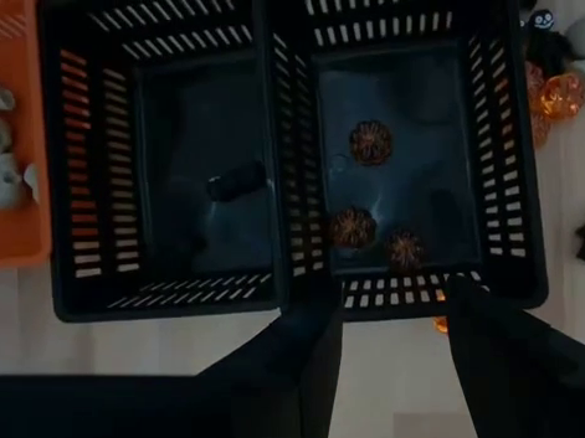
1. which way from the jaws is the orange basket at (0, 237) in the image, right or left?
Left
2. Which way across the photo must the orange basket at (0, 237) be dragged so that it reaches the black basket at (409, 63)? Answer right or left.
Right
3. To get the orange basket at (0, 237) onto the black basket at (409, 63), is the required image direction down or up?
Up
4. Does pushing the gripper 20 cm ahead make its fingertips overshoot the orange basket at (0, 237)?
Yes
